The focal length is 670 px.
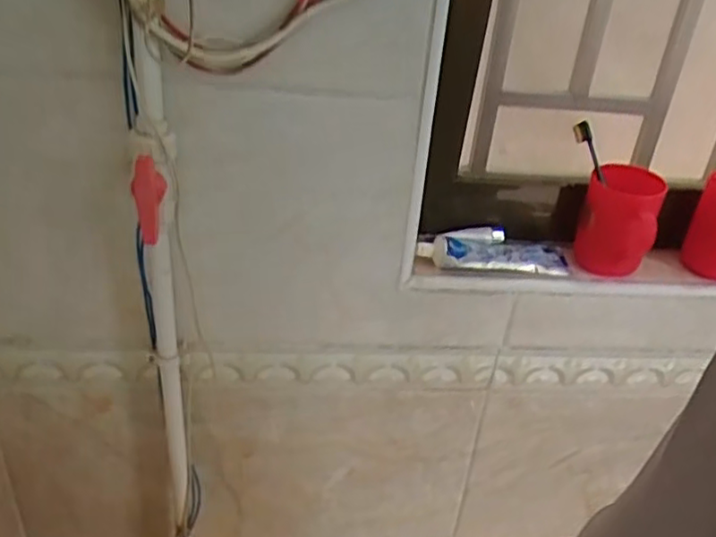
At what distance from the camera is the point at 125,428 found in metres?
0.82

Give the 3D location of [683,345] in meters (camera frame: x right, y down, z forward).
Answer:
(0.405, 0.095, 0.820)

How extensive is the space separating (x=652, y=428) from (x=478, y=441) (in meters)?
0.24

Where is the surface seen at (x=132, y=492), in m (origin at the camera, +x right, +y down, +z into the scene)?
(-0.297, 0.296, 0.899)

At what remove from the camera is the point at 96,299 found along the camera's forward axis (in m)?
0.72

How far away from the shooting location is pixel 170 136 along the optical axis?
0.61 m

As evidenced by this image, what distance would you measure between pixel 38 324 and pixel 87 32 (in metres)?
0.33

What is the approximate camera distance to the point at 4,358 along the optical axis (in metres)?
0.76

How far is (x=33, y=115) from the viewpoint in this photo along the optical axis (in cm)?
60.6

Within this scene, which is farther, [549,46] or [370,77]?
[549,46]

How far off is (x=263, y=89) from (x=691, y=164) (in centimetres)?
68.2

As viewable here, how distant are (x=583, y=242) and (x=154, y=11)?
53.0cm

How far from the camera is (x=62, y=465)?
2.783ft

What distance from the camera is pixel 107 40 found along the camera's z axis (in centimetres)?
56.9

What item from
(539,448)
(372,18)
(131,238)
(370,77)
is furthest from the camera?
(539,448)

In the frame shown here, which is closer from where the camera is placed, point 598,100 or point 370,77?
point 370,77

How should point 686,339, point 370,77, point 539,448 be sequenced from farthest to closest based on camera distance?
point 539,448, point 686,339, point 370,77

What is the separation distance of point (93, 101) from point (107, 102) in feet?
0.04

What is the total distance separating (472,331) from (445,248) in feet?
0.36

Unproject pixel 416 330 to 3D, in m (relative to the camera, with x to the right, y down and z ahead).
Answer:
(0.069, 0.073, 0.789)

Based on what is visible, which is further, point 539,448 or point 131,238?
point 539,448

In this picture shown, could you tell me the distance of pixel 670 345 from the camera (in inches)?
32.36

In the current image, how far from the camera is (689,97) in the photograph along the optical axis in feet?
2.97
